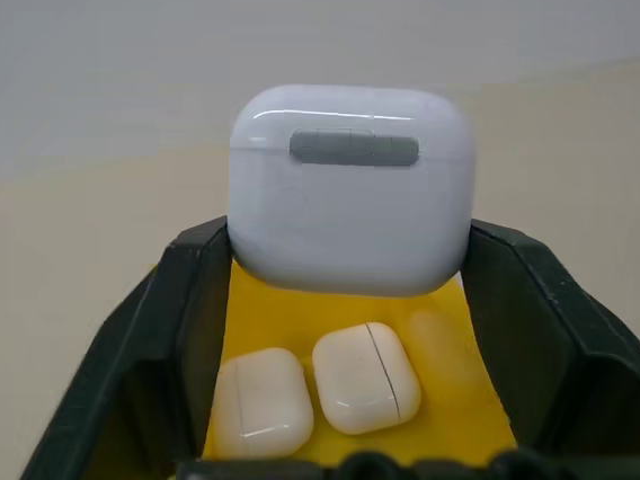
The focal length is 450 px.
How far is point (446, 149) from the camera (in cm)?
8.2
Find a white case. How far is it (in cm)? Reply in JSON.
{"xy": [353, 178], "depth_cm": 8.4}
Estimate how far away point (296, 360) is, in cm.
21.3
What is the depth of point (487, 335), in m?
0.081
